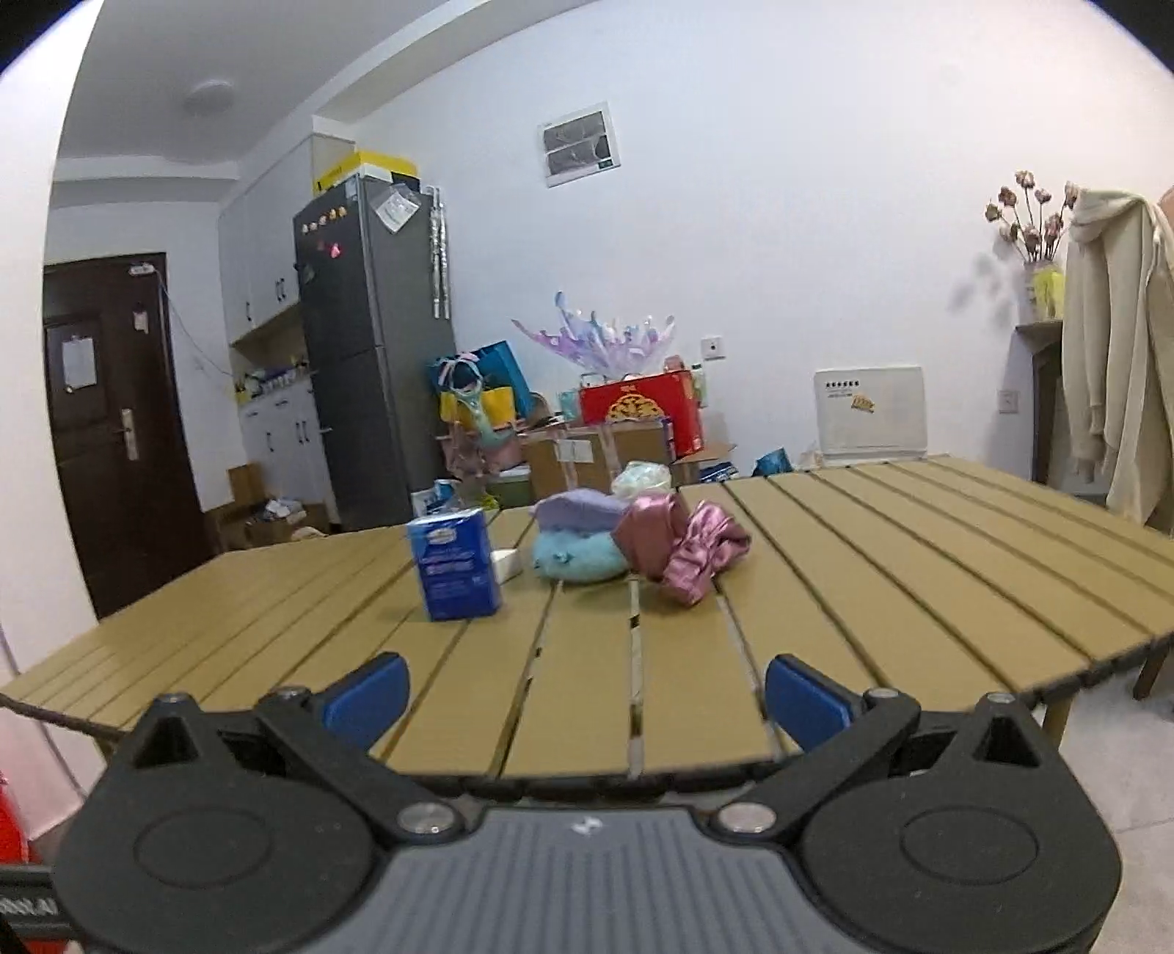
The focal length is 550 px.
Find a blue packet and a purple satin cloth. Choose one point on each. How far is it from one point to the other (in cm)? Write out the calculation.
Blue packet: pixel (450, 544), depth ≈ 38.1 cm
Purple satin cloth: pixel (679, 548), depth ≈ 35.3 cm
Difference across the image ≈ 15.8 cm
Depth difference = 38.1 - 35.3 = 2.8 cm
Total distance = √(difference across the image² + depth difference²) = √(15.8² + 2.8²) = 16.0 cm
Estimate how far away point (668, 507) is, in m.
0.343
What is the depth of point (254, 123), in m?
2.206
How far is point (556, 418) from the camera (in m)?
2.302
